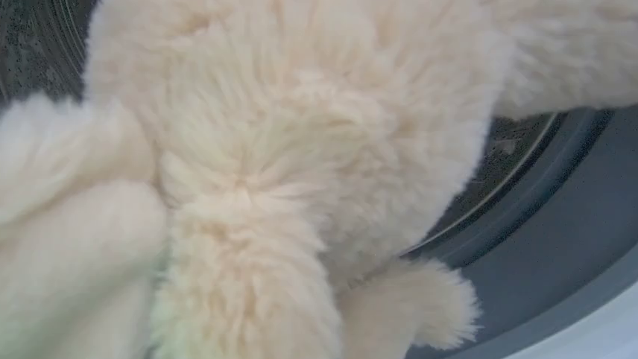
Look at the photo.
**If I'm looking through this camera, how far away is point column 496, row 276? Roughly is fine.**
242 millimetres

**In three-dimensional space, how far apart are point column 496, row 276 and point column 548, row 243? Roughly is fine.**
35 millimetres

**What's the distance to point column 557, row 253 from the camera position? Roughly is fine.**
221 millimetres

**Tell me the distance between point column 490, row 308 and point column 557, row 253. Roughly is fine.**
48 millimetres

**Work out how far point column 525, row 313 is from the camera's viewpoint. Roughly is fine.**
219 millimetres

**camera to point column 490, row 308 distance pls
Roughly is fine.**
232 millimetres

